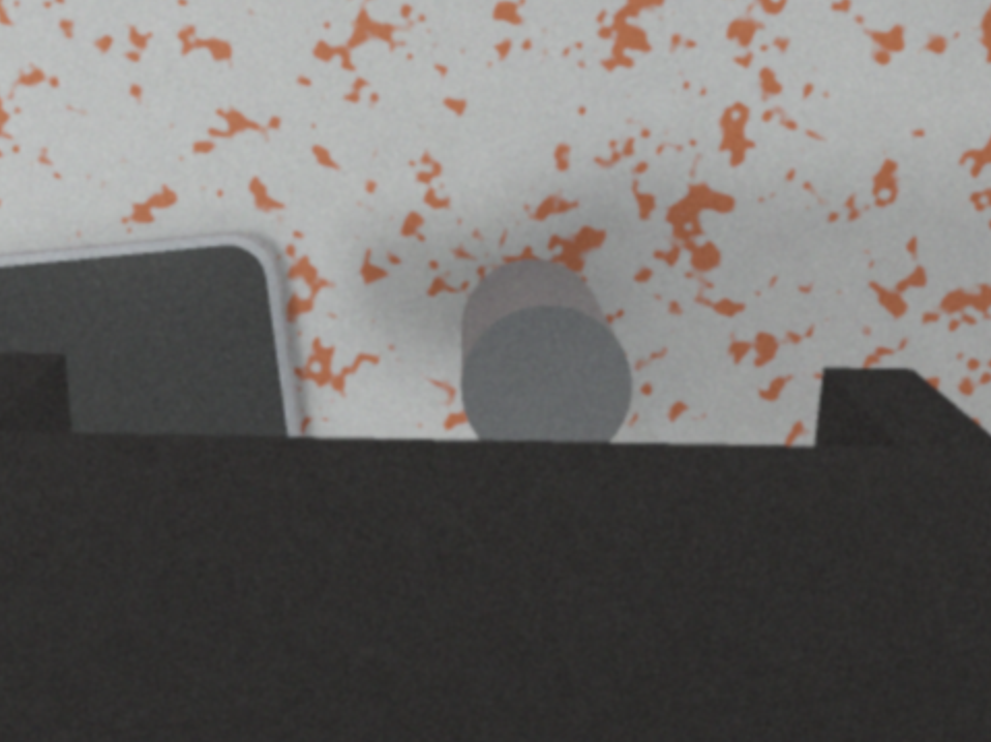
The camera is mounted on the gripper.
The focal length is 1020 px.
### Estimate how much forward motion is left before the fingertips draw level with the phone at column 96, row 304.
9.6 cm

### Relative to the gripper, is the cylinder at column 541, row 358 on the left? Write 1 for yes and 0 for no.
0

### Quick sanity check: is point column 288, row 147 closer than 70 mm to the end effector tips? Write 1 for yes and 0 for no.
0

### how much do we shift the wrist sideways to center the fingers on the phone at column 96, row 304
left by 8.3 cm

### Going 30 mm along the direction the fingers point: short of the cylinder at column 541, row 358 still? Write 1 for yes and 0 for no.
1

